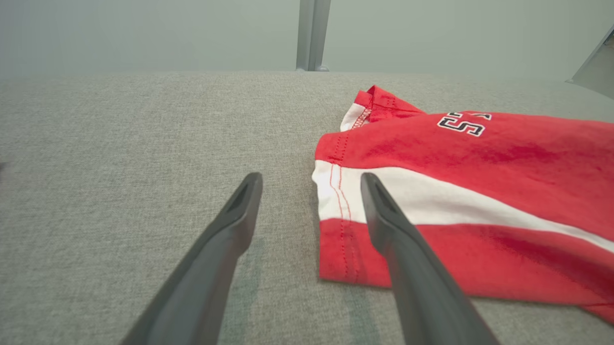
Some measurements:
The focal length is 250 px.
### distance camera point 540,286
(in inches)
Estimated at 4.6 inches.

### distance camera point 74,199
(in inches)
Roughly 5.5 inches.

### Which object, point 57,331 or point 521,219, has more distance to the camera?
Point 521,219, by depth.

